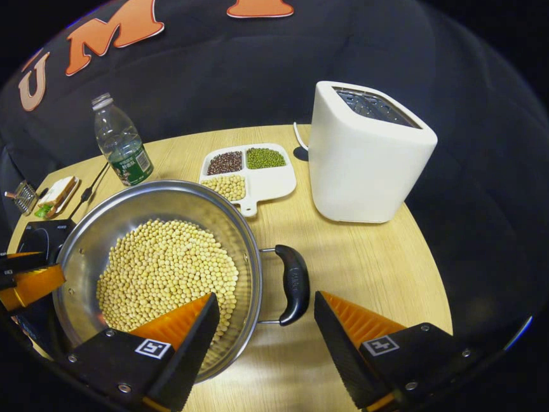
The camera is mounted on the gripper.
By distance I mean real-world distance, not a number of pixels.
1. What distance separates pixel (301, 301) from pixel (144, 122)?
I'd say 26.3 inches.
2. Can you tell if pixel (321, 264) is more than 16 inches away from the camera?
no
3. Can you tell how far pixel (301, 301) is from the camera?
Roughly 5.6 inches from the viewpoint.
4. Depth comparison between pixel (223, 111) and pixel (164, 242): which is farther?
pixel (223, 111)
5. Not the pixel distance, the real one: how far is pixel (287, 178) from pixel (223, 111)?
About 14.2 inches.
